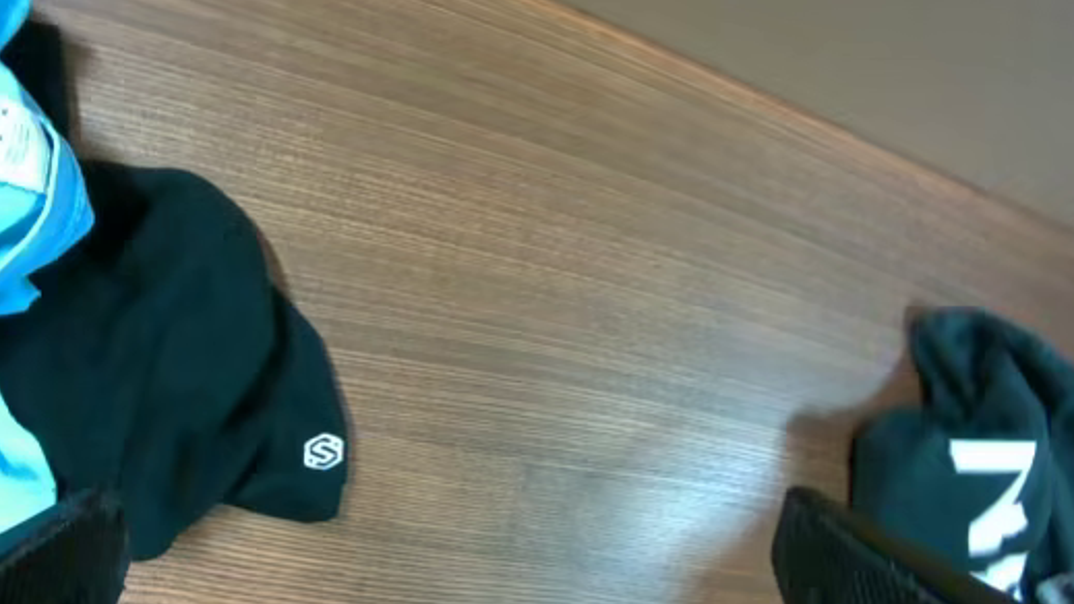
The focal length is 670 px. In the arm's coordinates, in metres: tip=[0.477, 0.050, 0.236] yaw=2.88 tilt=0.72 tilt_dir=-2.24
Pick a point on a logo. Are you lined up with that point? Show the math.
Logo: pixel (323, 447)
Where the gripper would land if it went straight down: (286, 445)
Gap right in the image ≈ 0.017 m
Gap up in the image ≈ -0.002 m
Image right, in the arm's axes = (cos(yaw), sin(yaw)) = (cos(2.88), sin(2.88)) = (-0.966, 0.259)
Image up, in the arm's axes = (-sin(yaw), cos(yaw)) = (-0.259, -0.966)
Move = gap right · image right + gap up · image up = 0.017 · (-0.966, 0.259) + (-0.002) · (-0.259, -0.966) = (-0.016, 0.006) m
Goal = tip + move = (0.477, 0.050) + (-0.016, 0.006) = (0.461, 0.056) m
Length of the move = √((-0.016)² + 0.006²) = 0.017 m
Lined up (within 0.02 m)? 0.017 < 0.02, so yes
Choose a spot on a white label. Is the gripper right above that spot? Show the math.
White label: pixel (11, 160)
Where the gripper would land if it went straight down: (286, 445)
Gap right in the image ≈ -0.105 m
Gap up in the image ≈ 0.097 m
Image right, in the arm's axes = (cos(yaw), sin(yaw)) = (cos(2.88), sin(2.88)) = (-0.966, 0.259)
Image up, in the arm's axes = (-sin(yaw), cos(yaw)) = (-0.259, -0.966)
Move = gap right · image right + gap up · image up = -0.105 · (-0.966, 0.259) + 0.097 · (-0.259, -0.966) = (0.076, -0.121) m
Goal = tip + move = (0.477, 0.050) + (0.076, -0.121) = (0.553, -0.071) m
Length of the move = √(0.076² + (-0.121)²) = 0.143 m
Lined up (within 0.02 m)? 0.143 ≥ 0.02, so no
